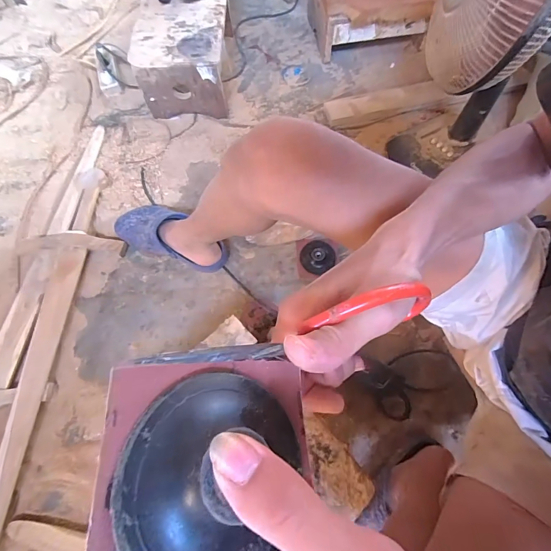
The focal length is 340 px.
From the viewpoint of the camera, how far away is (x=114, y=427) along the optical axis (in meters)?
0.154

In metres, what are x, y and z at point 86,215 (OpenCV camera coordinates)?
(-0.458, -0.151, 0.828)

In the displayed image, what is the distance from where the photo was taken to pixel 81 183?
855 mm

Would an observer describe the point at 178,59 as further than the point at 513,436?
Yes

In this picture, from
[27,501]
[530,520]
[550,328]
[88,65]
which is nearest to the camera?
[530,520]

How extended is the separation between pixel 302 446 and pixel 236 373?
50 millimetres

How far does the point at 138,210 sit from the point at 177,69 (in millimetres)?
369

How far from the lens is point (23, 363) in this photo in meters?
0.731

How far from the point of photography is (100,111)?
0.967 m

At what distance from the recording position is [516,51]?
1.546 feet

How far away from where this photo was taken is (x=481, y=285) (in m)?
0.389

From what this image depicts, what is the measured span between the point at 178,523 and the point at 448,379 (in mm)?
691

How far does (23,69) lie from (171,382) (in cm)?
134.3

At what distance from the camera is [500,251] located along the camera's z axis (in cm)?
37.1

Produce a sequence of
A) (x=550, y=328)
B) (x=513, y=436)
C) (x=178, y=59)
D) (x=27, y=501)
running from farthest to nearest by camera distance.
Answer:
(x=178, y=59) → (x=27, y=501) → (x=513, y=436) → (x=550, y=328)

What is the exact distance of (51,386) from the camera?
28.45 inches

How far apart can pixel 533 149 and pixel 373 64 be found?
0.912 m

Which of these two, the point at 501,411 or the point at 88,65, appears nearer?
the point at 501,411

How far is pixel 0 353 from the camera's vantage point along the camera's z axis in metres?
0.737

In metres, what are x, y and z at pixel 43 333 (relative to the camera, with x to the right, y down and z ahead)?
(-0.492, 0.117, 0.755)

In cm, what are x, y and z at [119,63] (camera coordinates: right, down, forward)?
(-49.4, -67.8, 102.0)

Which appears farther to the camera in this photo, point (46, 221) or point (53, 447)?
point (46, 221)

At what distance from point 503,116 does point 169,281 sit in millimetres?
1020
